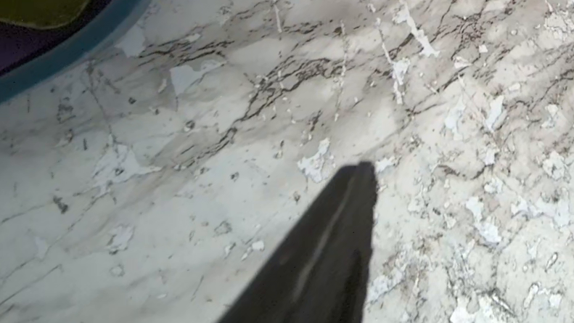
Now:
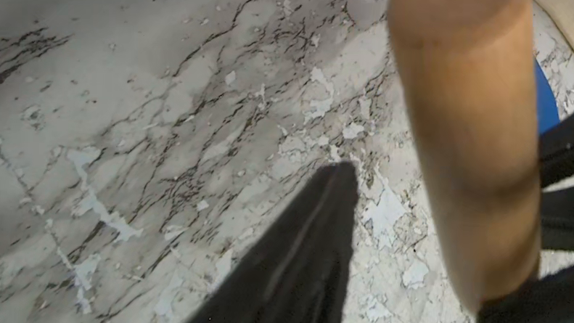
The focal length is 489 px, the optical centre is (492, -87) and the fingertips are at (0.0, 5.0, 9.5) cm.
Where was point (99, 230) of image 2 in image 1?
[410, 40]
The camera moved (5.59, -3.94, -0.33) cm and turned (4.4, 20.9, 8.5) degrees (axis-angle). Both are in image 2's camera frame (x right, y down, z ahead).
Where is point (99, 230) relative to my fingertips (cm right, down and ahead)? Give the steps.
Same point in image 1: (410, 40)
Lens distortion: small
With the camera's turn undone = (410, 40) rotated by (-4.4, -20.9, -8.5) degrees = (228, 129)
Shift in x = 228 - 99 = 129 px
Pixels from centre = 228 - 492 = -264 px
Depth = (focal length * move right - pixels from centre * move ahead) / shift = (489 * 5.59 - (-264) * (-0.33)) / 129 = (2733.51 - 87.12) / 129 = 2646.39 / 129 = 20.5 cm
Right of the camera ~ -16.6 cm
Down from the camera ~ 12.5 cm
From the fingertips = (right, down, depth) - fingertips = (-16.6, 12.5, 20.5) - (0.0, 5.0, 9.5) = (-16.6, 7.5, 11.0) cm
Would closing now pinch that exact spot? no
